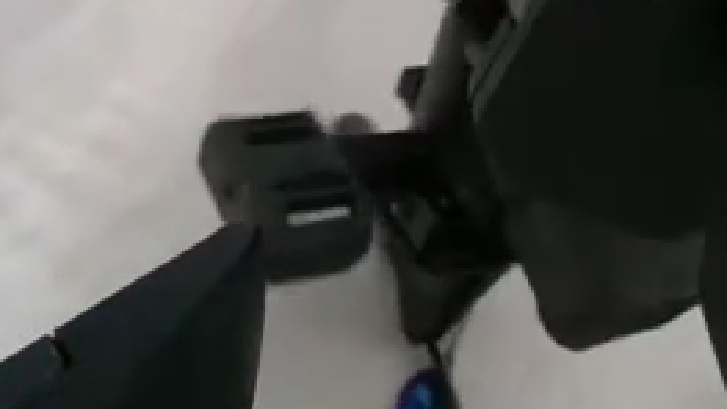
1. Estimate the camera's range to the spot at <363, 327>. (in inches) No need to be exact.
Approximately 15 inches.
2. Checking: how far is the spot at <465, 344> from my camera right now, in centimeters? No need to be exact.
I'd estimate 39 centimeters.
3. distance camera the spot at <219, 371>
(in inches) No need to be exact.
Its depth is about 4 inches.
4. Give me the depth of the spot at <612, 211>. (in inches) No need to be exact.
Estimated at 8 inches.
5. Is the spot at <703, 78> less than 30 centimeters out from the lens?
yes
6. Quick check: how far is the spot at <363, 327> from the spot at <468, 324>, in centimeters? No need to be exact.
Around 5 centimeters, point to point.
